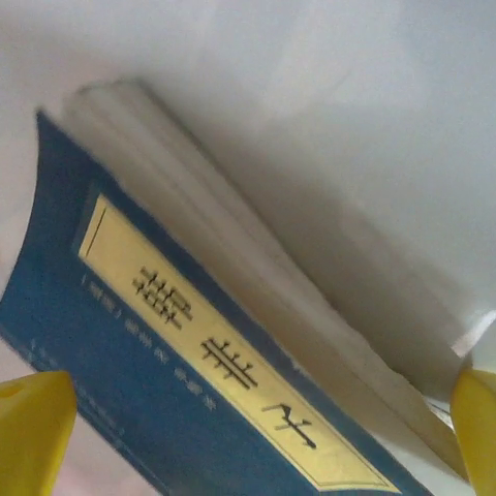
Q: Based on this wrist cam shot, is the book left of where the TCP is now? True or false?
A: True.
